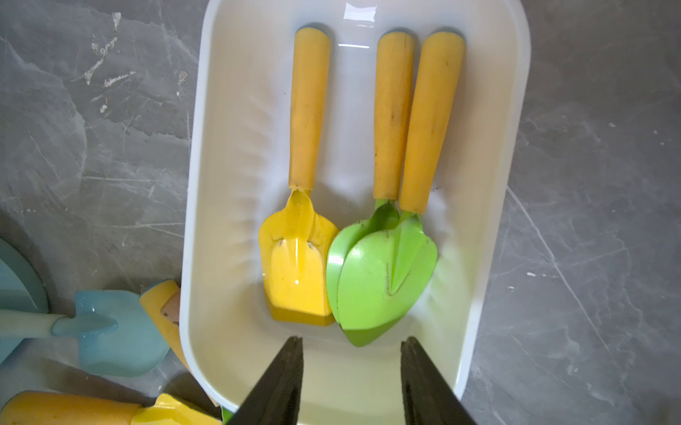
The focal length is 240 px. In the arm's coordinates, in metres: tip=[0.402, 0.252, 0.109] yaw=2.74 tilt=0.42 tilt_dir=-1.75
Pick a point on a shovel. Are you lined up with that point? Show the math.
Shovel: pixel (388, 266)
Where the gripper would land: (358, 287)
Offset right in the picture ~ 0.021 m
Offset up in the picture ~ 0.015 m
Picture right, in the arm's axes = (cos(yaw), sin(yaw)) = (cos(2.74), sin(2.74)) = (-0.920, 0.391)
Picture up, in the arm's axes = (-sin(yaw), cos(yaw)) = (-0.391, -0.920)
Move = offset right * picture right + offset up * picture up = 0.021 * (-0.920, 0.391) + 0.015 * (-0.391, -0.920) = (-0.025, -0.006) m
New position = tip + move = (0.402, 0.252) + (-0.025, -0.006) = (0.377, 0.246) m
Length of the move = sqrt((-0.025)**2 + (-0.006)**2) = 0.026 m
Lined up (within 0.02 m)? 0.026 >= 0.02, so no
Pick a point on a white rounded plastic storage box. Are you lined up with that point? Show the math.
White rounded plastic storage box: pixel (232, 337)
Where the gripper would land: (358, 287)
Offset right in the picture ~ -0.087 m
Offset up in the picture ~ -0.035 m
Picture right, in the arm's axes = (cos(yaw), sin(yaw)) = (cos(2.74), sin(2.74)) = (-0.920, 0.391)
Picture up, in the arm's axes = (-sin(yaw), cos(yaw)) = (-0.391, -0.920)
Move = offset right * picture right + offset up * picture up = -0.087 * (-0.920, 0.391) + (-0.035) * (-0.391, -0.920) = (0.094, -0.002) m
New position = tip + move = (0.402, 0.252) + (0.094, -0.002) = (0.496, 0.250) m
Length of the move = sqrt(0.094**2 + (-0.002)**2) = 0.094 m
Lined up (within 0.02 m)? 0.094 >= 0.02, so no
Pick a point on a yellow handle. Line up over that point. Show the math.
Yellow handle: pixel (443, 49)
Where the gripper would land: (358, 287)
Offset right in the picture ~ 0.049 m
Offset up in the picture ~ 0.138 m
Picture right, in the arm's axes = (cos(yaw), sin(yaw)) = (cos(2.74), sin(2.74)) = (-0.920, 0.391)
Picture up, in the arm's axes = (-sin(yaw), cos(yaw)) = (-0.391, -0.920)
Move = offset right * picture right + offset up * picture up = 0.049 * (-0.920, 0.391) + 0.138 * (-0.391, -0.920) = (-0.099, -0.108) m
New position = tip + move = (0.402, 0.252) + (-0.099, -0.108) = (0.303, 0.144) m
Length of the move = sqrt((-0.099)**2 + (-0.108)**2) = 0.147 m
Lined up before moving (within 0.02 m)? 0.147 >= 0.02, so no
